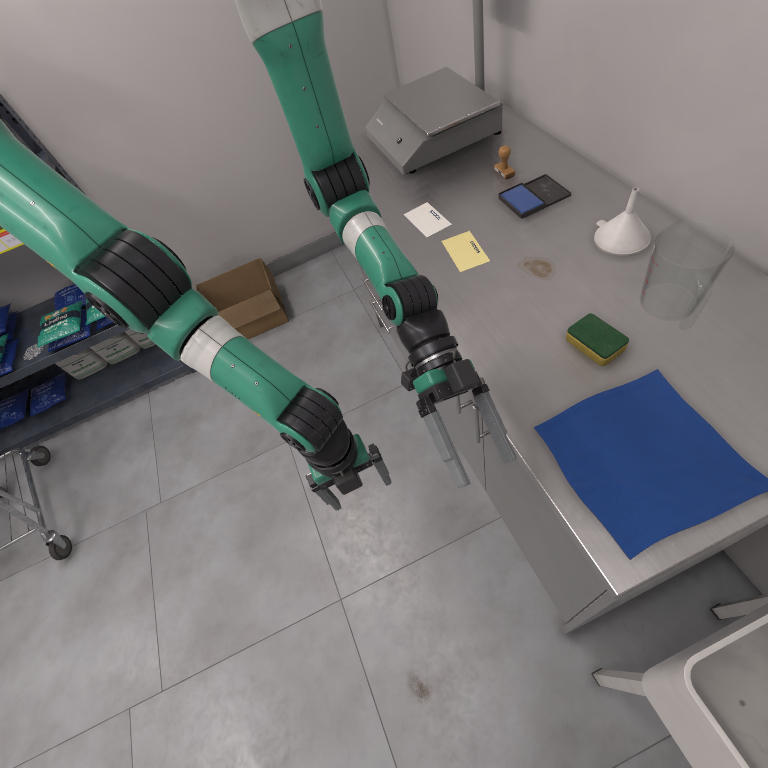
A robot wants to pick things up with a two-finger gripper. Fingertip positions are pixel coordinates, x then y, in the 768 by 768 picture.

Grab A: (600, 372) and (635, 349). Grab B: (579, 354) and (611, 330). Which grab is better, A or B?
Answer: B

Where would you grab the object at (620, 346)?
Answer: [[588, 362], [630, 344]]

